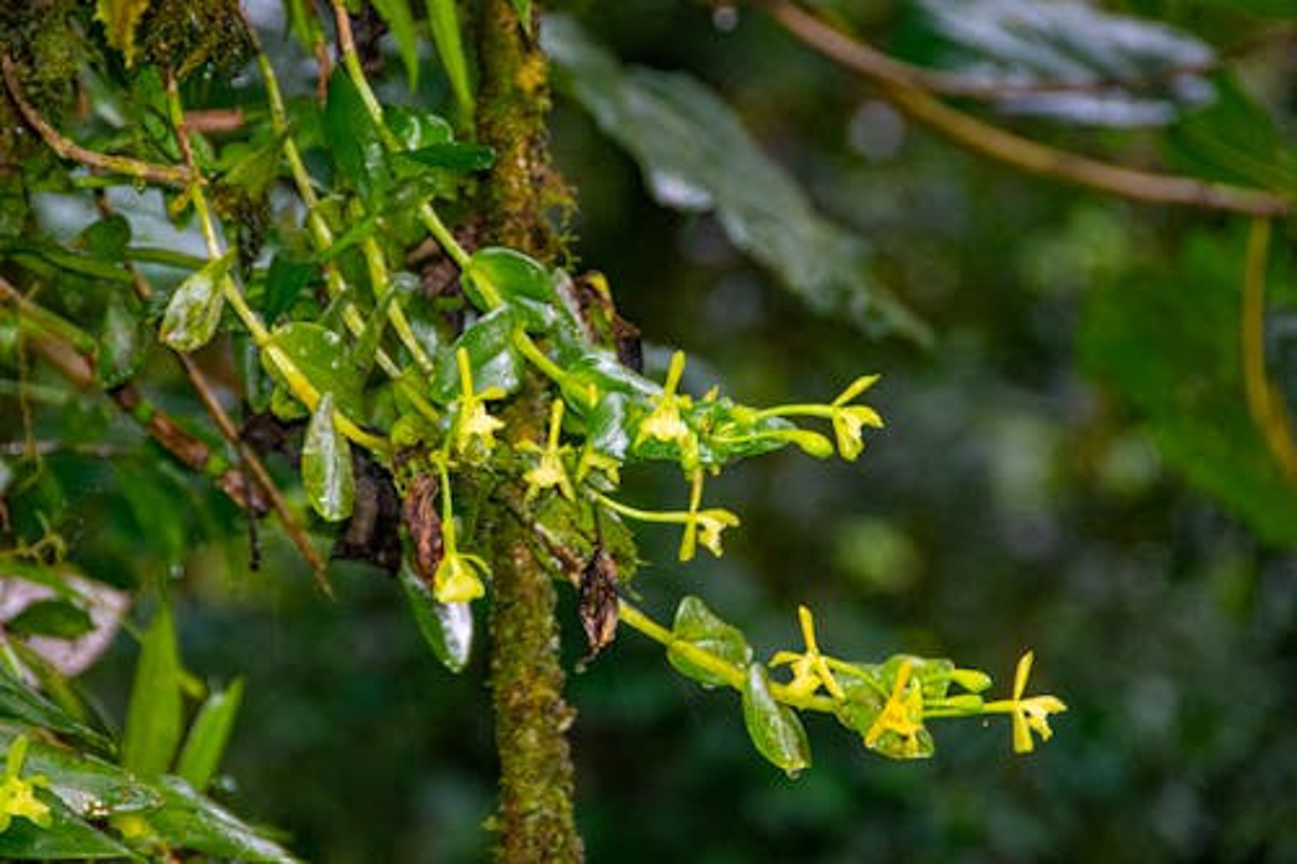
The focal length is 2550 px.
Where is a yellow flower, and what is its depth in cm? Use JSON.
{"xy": [473, 413], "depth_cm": 58.2}
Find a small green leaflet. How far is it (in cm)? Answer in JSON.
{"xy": [154, 701], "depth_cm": 77.7}
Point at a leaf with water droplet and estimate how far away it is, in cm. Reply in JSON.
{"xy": [328, 465], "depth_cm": 61.4}
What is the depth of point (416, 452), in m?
0.619
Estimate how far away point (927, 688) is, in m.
0.602
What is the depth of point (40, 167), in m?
0.691
